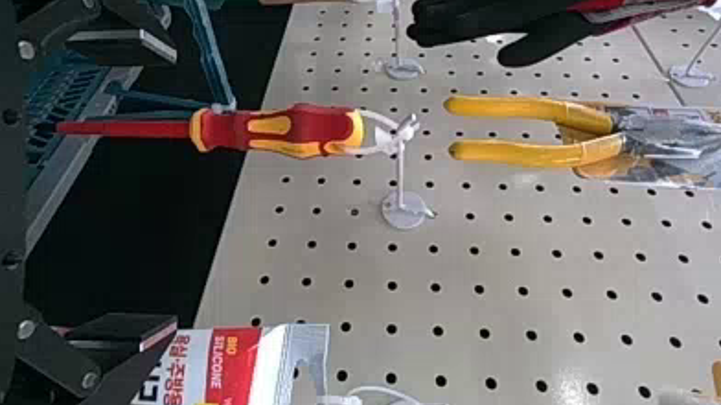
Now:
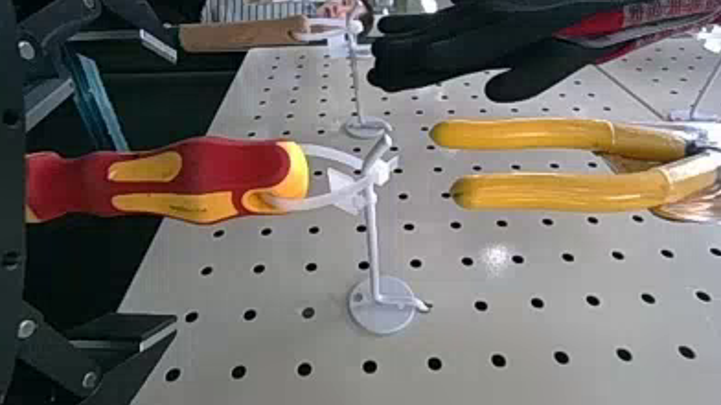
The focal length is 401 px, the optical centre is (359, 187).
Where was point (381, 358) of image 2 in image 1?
[400, 243]
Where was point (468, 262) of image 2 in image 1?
[466, 186]
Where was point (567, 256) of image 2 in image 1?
[539, 187]
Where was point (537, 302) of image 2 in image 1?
[509, 217]
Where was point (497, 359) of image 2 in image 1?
[473, 250]
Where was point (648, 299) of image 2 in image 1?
[587, 220]
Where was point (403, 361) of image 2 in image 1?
[414, 246]
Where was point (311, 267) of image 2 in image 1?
[357, 182]
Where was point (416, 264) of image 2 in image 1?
[430, 184]
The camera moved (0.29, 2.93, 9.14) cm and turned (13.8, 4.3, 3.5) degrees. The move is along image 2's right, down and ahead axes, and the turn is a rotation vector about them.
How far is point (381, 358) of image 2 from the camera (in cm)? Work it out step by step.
In image 1: (400, 243)
Lens distortion: small
Corrected for the turn = (400, 243) rotated by (-13.8, -4.3, -3.5) degrees = (378, 344)
Disparity in y = 344 - 358 = -14 px
Pixels from centre = 344 - 187 = 157 px
Depth = (focal length * move down - pixels from centre * move ahead) / disparity = (401 * 2.93 - 157 * 9.14) / (-14) = (1174.93 - 1434.98) / (-14) = -260.05 / (-14) = 18.6 cm
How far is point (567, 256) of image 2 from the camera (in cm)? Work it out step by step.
In image 1: (539, 187)
Lens distortion: small
Corrected for the turn = (539, 187) rotated by (-13.8, -4.3, -3.5) degrees = (511, 274)
Disparity in x = 511 - 567 = -56 px
Pixels from centre = 511 - 359 = 152 px
Depth = (focal length * move right - pixels from centre * move ahead) / disparity = (401 * 0.29 - 152 * 9.14) / (-56) = (116.29 - 1389.28) / (-56) = -1272.99 / (-56) = 22.7 cm
